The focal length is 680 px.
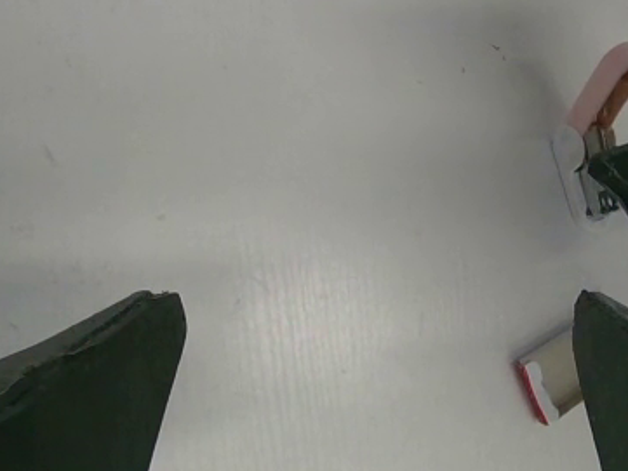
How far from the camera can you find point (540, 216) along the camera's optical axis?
390 millimetres

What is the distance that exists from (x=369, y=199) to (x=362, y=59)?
75mm

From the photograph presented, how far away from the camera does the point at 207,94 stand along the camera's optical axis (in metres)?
0.34

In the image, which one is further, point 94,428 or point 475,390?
point 475,390

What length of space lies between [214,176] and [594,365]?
0.24m

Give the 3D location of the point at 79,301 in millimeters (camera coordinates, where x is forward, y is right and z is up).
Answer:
(313, -104, -29)

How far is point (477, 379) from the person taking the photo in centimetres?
37.0

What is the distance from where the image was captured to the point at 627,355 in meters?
0.11

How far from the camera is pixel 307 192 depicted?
34.8 cm

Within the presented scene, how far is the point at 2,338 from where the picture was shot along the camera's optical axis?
11.93 inches

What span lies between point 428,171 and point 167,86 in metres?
0.14

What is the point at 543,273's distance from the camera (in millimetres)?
388

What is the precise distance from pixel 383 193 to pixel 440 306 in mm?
69

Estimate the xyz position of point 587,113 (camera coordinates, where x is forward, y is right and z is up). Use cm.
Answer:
(36.4, 15.1, 6.7)

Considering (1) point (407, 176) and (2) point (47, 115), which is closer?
(2) point (47, 115)

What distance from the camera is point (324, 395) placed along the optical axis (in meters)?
0.34

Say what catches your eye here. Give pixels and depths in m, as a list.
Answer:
- stapler (613, 86): 0.341 m

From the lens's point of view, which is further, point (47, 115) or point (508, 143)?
point (508, 143)
